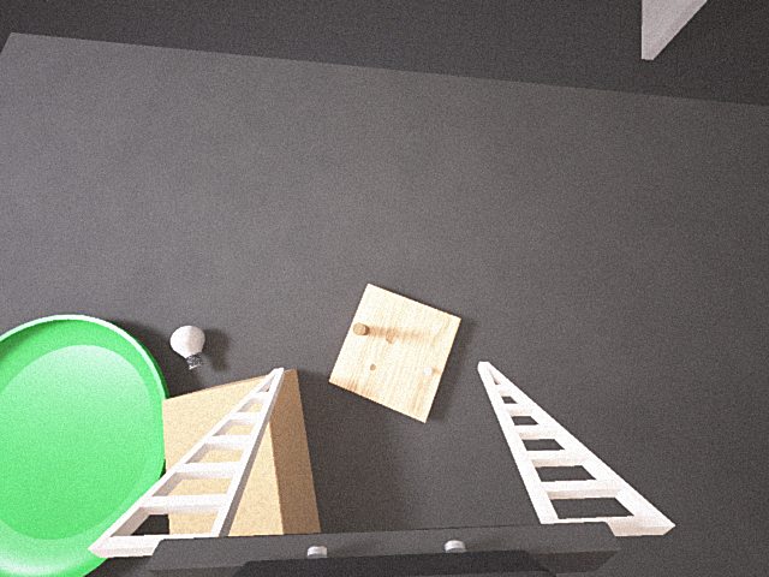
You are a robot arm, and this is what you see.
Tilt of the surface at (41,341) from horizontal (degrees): 21
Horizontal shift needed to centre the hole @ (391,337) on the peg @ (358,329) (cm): 3
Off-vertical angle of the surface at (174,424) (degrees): 90
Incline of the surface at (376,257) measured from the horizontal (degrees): 0
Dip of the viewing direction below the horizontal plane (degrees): 79
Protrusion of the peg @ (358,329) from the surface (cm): 4
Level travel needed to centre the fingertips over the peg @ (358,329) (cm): 4
